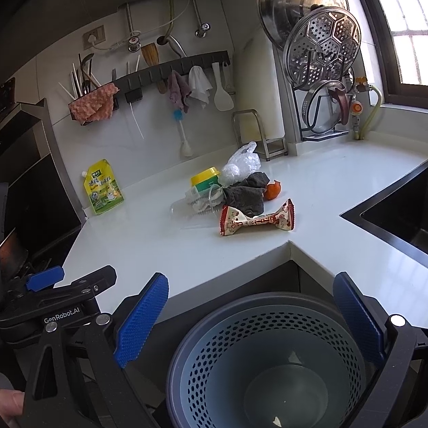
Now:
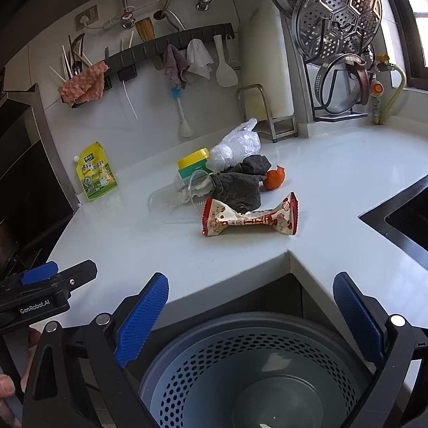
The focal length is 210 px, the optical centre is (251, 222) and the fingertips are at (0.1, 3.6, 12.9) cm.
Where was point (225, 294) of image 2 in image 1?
[239, 279]
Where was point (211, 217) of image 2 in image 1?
[227, 220]
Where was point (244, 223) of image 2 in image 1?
[255, 223]
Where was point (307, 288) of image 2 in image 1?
[305, 269]
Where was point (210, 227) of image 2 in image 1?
[227, 228]
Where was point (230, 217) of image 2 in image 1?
[242, 219]
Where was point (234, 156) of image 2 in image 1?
[241, 173]
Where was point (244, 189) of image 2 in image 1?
[250, 199]
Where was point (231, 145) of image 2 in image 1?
[238, 164]
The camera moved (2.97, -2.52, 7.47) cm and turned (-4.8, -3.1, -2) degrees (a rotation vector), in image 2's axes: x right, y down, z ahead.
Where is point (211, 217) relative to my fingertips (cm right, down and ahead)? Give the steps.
In image 1: (227, 220)
Lens distortion: small
With the camera's turn undone = (227, 220) rotated by (4.8, 3.1, 2) degrees = (239, 202)
Shift in x = 239 - 211 = 28 px
Pixels from centre = 239 - 251 = -12 px
Depth = (focal length * move right - pixels from centre * move ahead) / shift = (210 * 2.97 - (-12) * 7.47) / 28 = (623.7 - (-89.64)) / 28 = 713.34 / 28 = 25.5 cm
Right of the camera = (x - centre x) * depth / focal length = (211 - 251) * 25.5 / 210 = -4.9 cm
Down from the camera = (y - centre y) * depth / focal length = (217 - 222) * 25.5 / 210 = -0.6 cm
Offset = (right, down, depth) - fingertips = (-4.9, -0.6, 25.5) - (0.1, 3.6, 12.9) = (-5.0, -4.2, 12.6) cm
Would the fingertips close on that exact spot? no
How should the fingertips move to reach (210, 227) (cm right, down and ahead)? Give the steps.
In image 1: (227, 228)
Lens distortion: small
With the camera's turn undone = (227, 228) rotated by (4.8, 3.1, 2) degrees = (239, 210)
Shift in x = 239 - 210 = 29 px
Pixels from centre = 239 - 251 = -12 px
Depth = (focal length * move right - pixels from centre * move ahead) / shift = (210 * 2.97 - (-12) * 7.47) / 29 = (623.7 - (-89.64)) / 29 = 713.34 / 29 = 24.6 cm
Right of the camera = (x - centre x) * depth / focal length = (210 - 251) * 24.6 / 210 = -4.8 cm
Down from the camera = (y - centre y) * depth / focal length = (227 - 222) * 24.6 / 210 = 0.6 cm
Offset = (right, down, depth) - fingertips = (-4.8, 0.6, 24.6) - (0.1, 3.6, 12.9) = (-4.9, -3.0, 11.7) cm
Would the fingertips close on that exact spot? no
